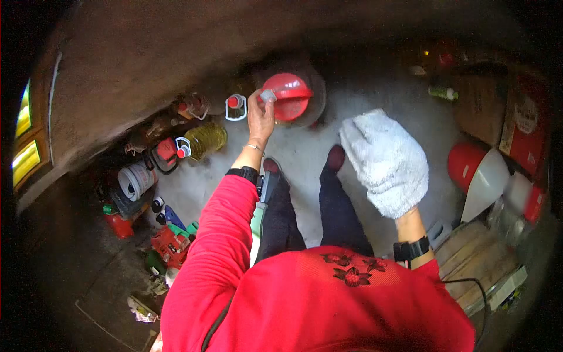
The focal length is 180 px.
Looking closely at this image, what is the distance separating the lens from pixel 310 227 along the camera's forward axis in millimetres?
1132

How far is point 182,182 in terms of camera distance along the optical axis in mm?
1161

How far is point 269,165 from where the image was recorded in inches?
39.96

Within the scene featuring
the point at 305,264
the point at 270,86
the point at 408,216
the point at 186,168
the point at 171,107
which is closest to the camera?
the point at 305,264

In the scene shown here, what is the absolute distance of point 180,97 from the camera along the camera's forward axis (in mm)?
704

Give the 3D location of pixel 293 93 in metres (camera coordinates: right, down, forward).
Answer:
(0.013, -0.227, 0.477)

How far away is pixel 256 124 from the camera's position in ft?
1.271

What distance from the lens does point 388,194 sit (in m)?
0.325

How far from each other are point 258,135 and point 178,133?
2.305ft

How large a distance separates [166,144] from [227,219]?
848 mm

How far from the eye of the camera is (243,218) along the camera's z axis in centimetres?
30.6

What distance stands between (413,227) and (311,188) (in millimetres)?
766

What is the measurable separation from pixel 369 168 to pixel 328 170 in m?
0.599

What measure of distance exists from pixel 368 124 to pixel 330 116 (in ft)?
1.765

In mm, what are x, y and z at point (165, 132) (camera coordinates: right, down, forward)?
(-677, -226, 809)

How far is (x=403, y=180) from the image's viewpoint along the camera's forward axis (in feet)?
0.975

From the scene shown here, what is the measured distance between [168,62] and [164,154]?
1.735 feet

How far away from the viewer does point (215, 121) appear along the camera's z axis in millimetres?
909

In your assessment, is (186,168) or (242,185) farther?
(186,168)

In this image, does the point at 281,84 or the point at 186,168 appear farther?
the point at 186,168

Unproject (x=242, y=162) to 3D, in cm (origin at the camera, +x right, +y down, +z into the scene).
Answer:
(-9.4, -2.3, 35.9)

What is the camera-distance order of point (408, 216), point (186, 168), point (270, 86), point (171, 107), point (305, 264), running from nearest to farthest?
point (305, 264) < point (408, 216) < point (270, 86) < point (171, 107) < point (186, 168)
